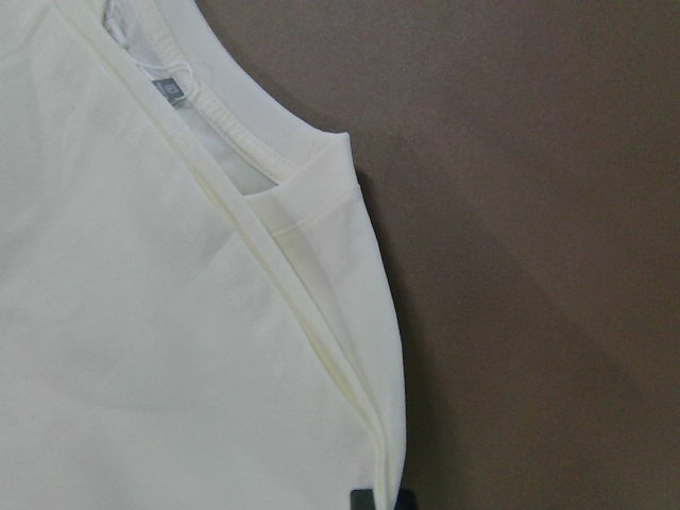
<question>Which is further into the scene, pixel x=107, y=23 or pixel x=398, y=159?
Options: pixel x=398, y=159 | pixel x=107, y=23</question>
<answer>pixel x=107, y=23</answer>
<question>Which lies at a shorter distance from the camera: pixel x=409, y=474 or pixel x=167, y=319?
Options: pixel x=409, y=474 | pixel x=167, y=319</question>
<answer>pixel x=409, y=474</answer>
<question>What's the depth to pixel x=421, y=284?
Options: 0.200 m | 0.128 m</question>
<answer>0.200 m</answer>
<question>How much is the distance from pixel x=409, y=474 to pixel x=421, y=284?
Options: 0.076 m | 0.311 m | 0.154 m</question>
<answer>0.076 m</answer>
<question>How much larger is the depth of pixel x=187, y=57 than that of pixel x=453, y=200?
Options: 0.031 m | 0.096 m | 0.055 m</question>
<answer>0.031 m</answer>
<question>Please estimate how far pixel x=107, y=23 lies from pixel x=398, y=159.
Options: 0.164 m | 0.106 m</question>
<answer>0.164 m</answer>
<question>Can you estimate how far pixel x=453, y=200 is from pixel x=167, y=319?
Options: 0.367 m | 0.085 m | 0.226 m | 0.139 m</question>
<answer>0.139 m</answer>
